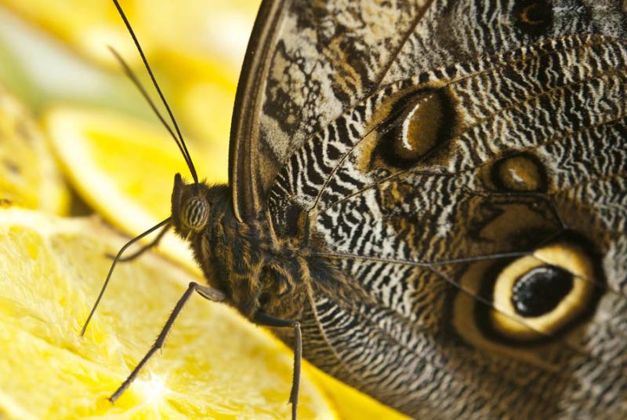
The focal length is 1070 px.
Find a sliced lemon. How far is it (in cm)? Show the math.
Location: (127, 169)
Endpoints: (47, 114), (197, 268)
Size in the image = √((197 − 47)² + (268 − 114)²) = 215 px
Actual size ≈ 2.6 cm
Distance = focal length × actual size / size in the image = 1070 × 2.6 / 215 = 12.9 cm
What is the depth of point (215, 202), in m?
0.094
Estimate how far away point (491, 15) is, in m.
0.085
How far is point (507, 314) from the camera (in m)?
0.097
